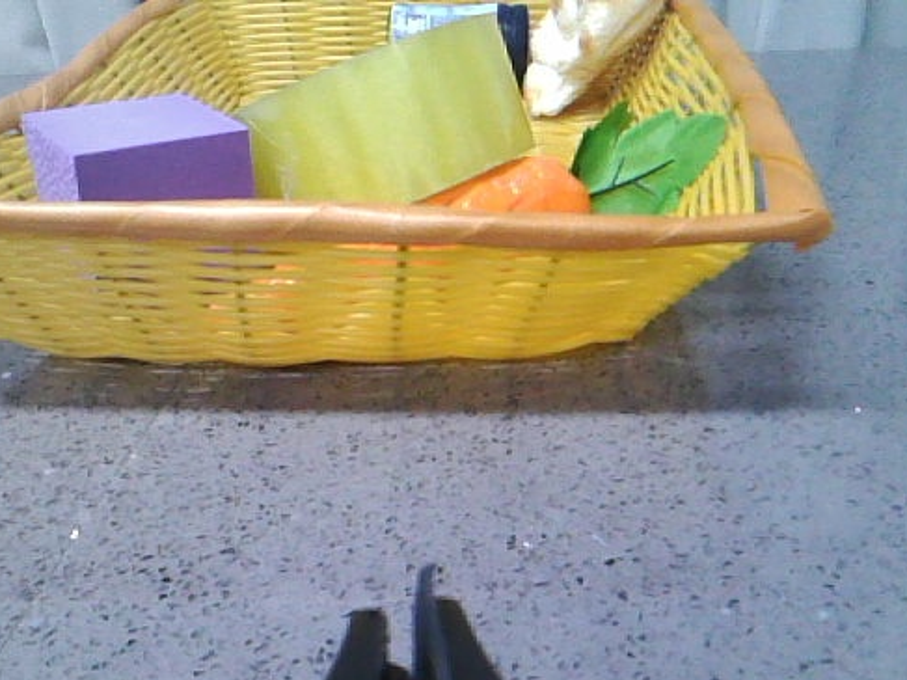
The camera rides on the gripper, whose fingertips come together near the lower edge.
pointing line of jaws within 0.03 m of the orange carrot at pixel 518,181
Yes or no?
No
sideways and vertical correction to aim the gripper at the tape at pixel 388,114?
Left by 0.005 m, up by 0.061 m
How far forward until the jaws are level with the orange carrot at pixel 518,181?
0.224 m
